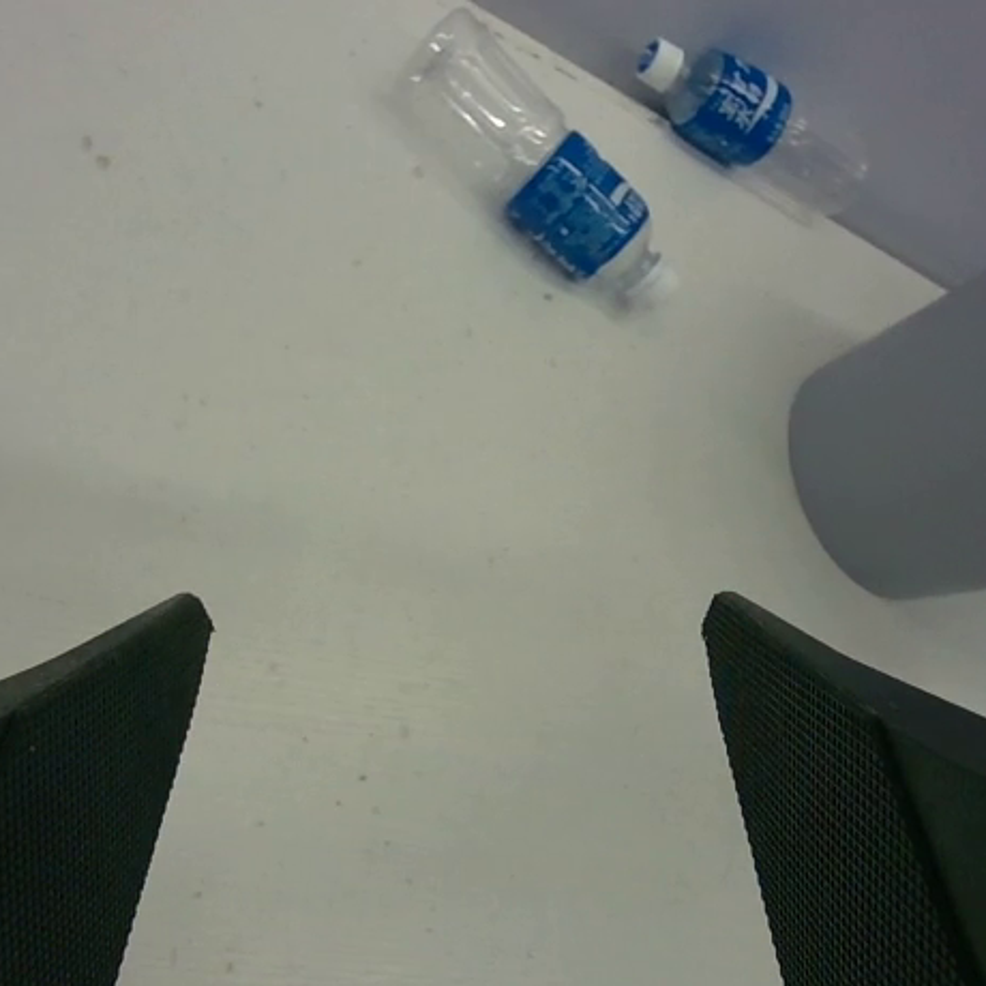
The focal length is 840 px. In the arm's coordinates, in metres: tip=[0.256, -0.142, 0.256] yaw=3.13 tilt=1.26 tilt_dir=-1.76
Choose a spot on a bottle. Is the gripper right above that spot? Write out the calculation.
Bottle: pixel (489, 118)
Where the gripper would land: (172, 764)
Gap right in the image ≈ 0.120 m
Gap up in the image ≈ 0.369 m
Image right, in the arm's axes = (cos(yaw), sin(yaw)) = (cos(3.13), sin(3.13)) = (-1.000, 0.012)
Image up, in the arm's axes = (-sin(yaw), cos(yaw)) = (-0.012, -1.000)
Move = gap right * image right + gap up * image up = 0.120 * (-1.000, 0.012) + 0.369 * (-0.012, -1.000) = (-0.124, -0.368) m
Goal = tip + move = (0.256, -0.142) + (-0.124, -0.368) = (0.132, -0.510) m
Length of the move = sqrt((-0.124)^2 + (-0.368)^2) = 0.388 m
Lined up (within 0.02 m)? 0.388 >= 0.02, so no
